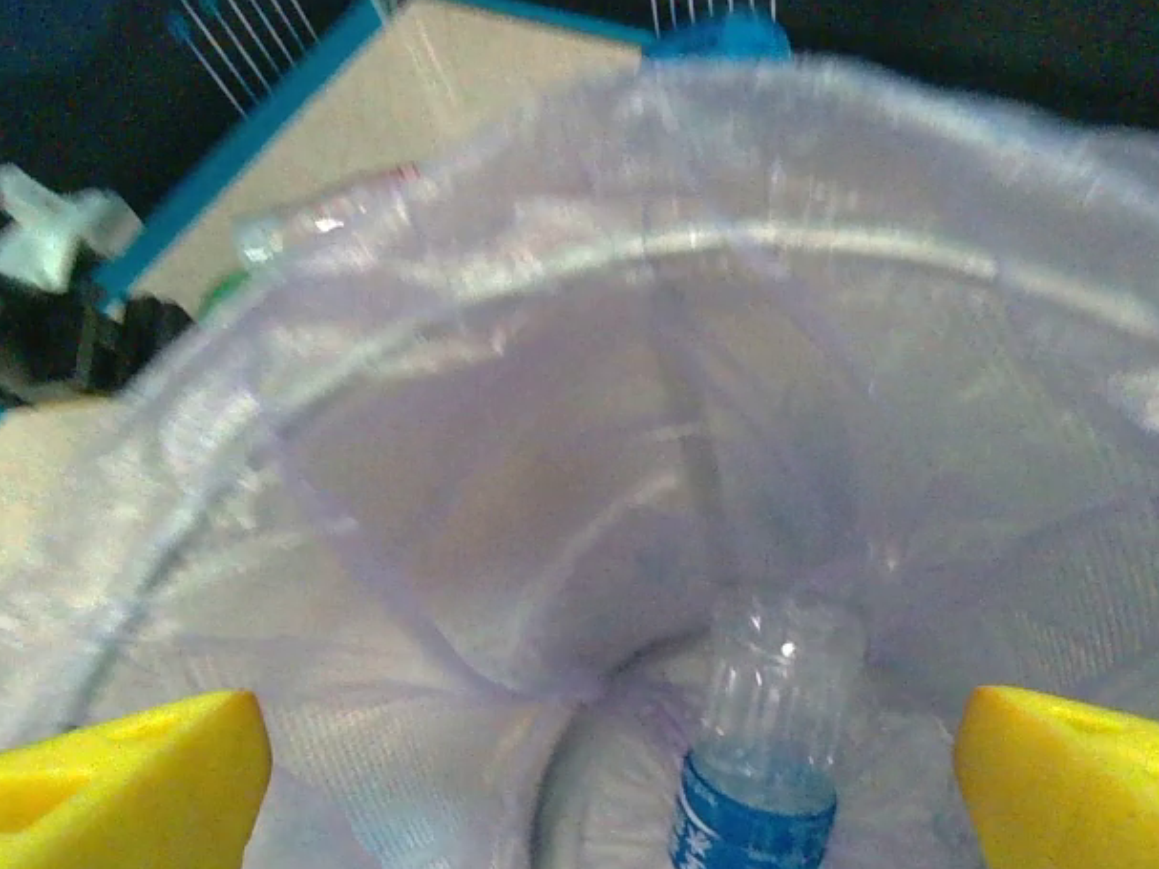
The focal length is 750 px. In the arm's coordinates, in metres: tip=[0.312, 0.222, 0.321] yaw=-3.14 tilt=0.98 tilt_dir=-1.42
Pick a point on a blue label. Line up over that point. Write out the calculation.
Blue label: at (753, 833)
Going straight down, the gripper lands at: (731, 819)
Gap right in the picture: about 0.008 m
Gap up in the picture: about -0.005 m
Picture right, in the arm's axes = (cos(yaw), sin(yaw)) = (cos(-3.14), sin(-3.14)) = (-1.000, -0.002)
Picture up, in the arm's axes = (-sin(yaw), cos(yaw)) = (0.002, -1.000)
Move = gap right * picture right + gap up * picture up = 0.008 * (-1.000, -0.002) + (-0.005) * (0.002, -1.000) = (-0.008, 0.005) m
Goal = tip + move = (0.312, 0.222) + (-0.008, 0.005) = (0.304, 0.227) m
Distance to move = sqrt((-0.008)^2 + 0.005^2) = 0.009 m
Lined up before the move (within 0.02 m)? 0.009 < 0.02, so yes
